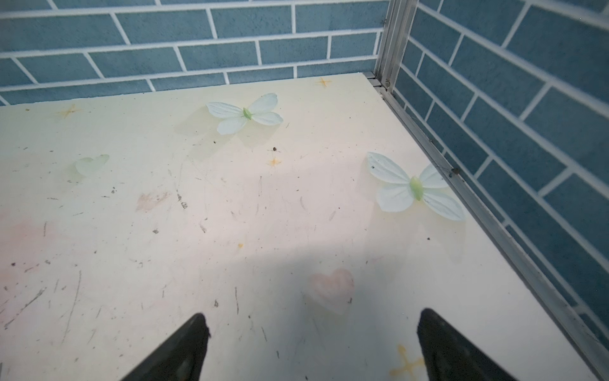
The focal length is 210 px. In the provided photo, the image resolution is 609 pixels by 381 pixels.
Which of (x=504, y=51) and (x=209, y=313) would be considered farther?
(x=504, y=51)

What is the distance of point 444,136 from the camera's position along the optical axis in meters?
0.329

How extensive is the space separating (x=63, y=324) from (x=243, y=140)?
0.717 feet

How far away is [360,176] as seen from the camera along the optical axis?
9.63 inches

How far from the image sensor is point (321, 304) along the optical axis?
165 mm

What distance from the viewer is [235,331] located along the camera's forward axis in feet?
0.502

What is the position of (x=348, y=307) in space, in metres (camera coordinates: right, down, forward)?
(0.029, 0.077, 0.164)

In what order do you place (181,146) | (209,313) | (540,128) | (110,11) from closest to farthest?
(209,313) → (540,128) → (181,146) → (110,11)

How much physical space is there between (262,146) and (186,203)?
10.8cm

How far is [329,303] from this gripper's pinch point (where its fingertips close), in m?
0.077

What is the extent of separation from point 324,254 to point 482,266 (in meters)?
0.137

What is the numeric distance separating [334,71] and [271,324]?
1.371 ft

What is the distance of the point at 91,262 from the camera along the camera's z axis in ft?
0.591

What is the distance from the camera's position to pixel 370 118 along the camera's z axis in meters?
0.311

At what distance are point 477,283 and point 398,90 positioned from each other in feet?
1.164

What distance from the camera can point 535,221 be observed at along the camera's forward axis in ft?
0.752

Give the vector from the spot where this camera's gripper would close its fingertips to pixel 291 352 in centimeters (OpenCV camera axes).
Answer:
(-1.1, 4.7, 5.2)

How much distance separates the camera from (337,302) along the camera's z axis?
0.166 m

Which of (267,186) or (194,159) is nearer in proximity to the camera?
(267,186)

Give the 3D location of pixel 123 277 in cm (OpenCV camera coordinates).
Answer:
(-15.1, 5.9, 17.3)

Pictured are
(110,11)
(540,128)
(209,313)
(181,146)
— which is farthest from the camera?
(110,11)

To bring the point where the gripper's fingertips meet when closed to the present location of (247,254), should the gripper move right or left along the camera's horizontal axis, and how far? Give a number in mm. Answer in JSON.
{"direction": "left", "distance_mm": 53}

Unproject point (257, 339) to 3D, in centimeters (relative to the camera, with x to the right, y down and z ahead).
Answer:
(-3.6, 9.2, 15.1)

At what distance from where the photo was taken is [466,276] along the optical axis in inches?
7.10

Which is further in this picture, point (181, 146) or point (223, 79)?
point (223, 79)

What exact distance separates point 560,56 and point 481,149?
103mm

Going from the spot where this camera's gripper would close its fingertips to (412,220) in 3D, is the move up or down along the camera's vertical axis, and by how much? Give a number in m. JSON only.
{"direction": "up", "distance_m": 0.031}
